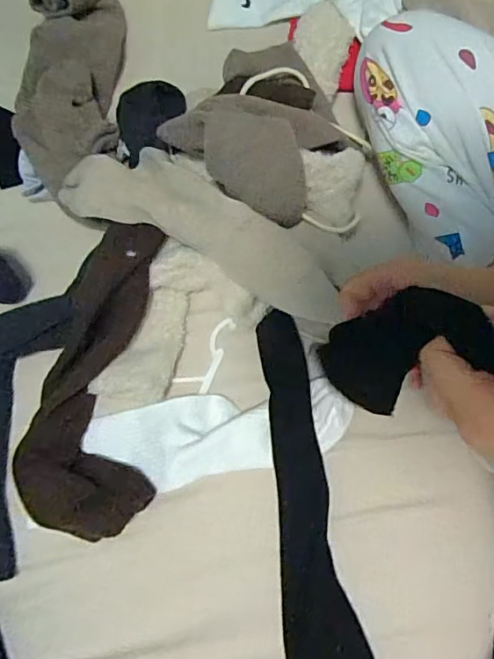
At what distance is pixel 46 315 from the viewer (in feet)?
1.685

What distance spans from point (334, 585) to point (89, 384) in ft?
0.887

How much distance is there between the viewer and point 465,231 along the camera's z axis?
43.4 cm

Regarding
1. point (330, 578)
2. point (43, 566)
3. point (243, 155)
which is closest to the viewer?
point (243, 155)

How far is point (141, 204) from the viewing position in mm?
476

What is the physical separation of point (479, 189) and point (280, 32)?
337mm

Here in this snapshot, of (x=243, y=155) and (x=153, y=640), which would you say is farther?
(x=153, y=640)

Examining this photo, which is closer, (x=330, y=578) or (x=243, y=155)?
(x=243, y=155)

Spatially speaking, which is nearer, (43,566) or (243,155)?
(243,155)

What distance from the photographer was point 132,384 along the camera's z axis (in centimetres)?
48.5

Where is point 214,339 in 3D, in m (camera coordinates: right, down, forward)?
(-0.028, 0.001, 0.518)

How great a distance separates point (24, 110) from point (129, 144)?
0.114m

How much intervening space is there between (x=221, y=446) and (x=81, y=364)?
0.481 ft

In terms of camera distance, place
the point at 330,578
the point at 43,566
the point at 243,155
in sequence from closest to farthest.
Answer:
the point at 243,155 < the point at 330,578 < the point at 43,566

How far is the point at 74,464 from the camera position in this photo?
490 millimetres

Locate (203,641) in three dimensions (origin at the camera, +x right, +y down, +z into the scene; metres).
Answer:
(-0.027, 0.237, 0.477)

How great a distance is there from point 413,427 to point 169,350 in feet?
0.777

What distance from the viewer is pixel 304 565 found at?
0.472m

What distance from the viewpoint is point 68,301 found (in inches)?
20.10

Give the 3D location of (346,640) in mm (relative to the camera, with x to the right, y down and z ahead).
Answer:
(84, 233, 451)

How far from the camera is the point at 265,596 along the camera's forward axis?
1.557ft

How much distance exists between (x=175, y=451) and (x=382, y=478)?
182 millimetres

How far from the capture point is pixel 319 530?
47.8 cm
